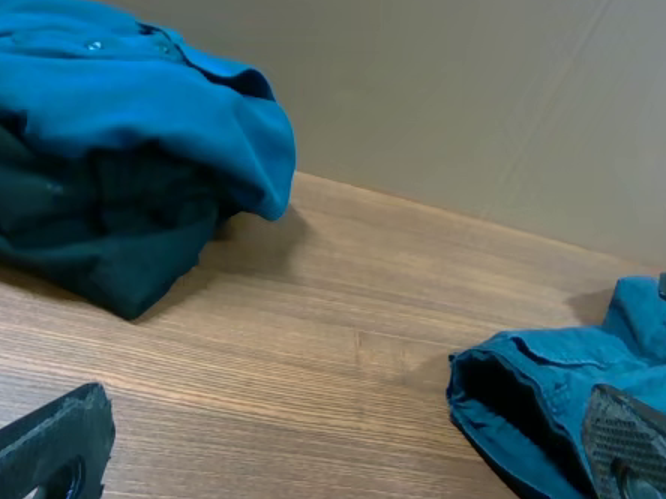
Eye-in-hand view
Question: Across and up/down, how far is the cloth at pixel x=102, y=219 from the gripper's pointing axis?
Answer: Left by 16.6 centimeters / down by 6.0 centimeters.

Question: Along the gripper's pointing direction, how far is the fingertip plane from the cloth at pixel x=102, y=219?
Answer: 22.4 centimeters.

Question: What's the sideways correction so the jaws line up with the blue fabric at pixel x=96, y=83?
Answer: Left by 16.8 centimeters.

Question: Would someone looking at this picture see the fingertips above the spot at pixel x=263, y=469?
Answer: Yes.

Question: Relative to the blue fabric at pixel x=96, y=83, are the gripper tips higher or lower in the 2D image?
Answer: Lower.

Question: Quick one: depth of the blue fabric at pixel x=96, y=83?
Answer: 31.7 centimeters.

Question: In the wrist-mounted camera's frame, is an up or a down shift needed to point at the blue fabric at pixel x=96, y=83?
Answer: Up.

